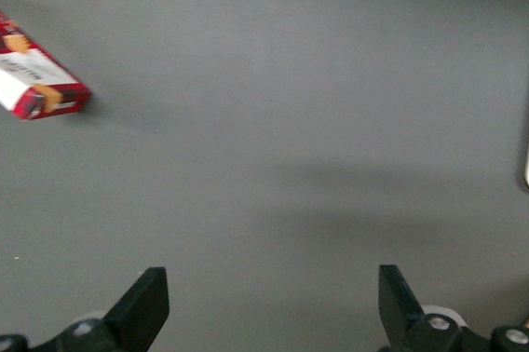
Along the approach direction, how far is the box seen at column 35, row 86 past the fingertips?
A: 303 millimeters
B: 656 millimeters
Answer: A
Is the box rightward of where the gripper currently is?
A: Yes
B: No
Answer: B
in gripper-cam coordinates, is the box an up move or a down move?
A: up
B: down
Answer: A
